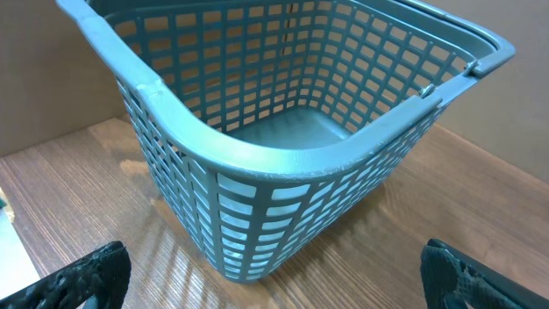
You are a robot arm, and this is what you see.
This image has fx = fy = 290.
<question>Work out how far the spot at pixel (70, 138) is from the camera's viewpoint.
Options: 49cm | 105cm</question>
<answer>49cm</answer>
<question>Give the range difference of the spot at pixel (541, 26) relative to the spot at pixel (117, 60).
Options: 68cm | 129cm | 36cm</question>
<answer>36cm</answer>
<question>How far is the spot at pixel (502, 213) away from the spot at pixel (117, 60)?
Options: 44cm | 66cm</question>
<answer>66cm</answer>
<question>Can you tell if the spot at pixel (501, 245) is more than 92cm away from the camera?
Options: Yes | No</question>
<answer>No</answer>
